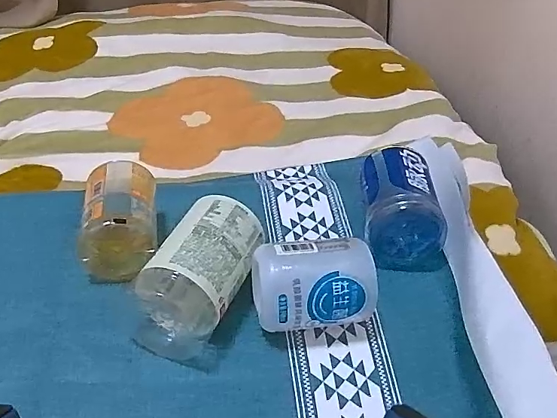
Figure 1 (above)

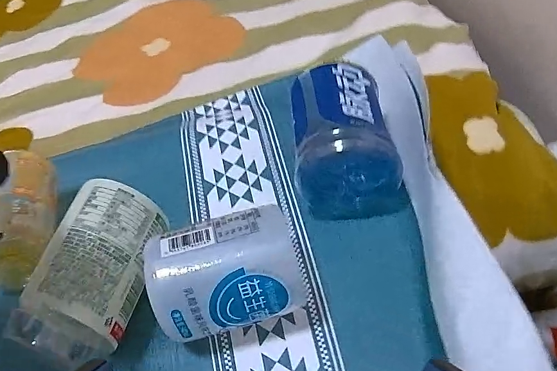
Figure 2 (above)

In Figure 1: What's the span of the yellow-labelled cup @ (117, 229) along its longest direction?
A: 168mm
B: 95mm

B

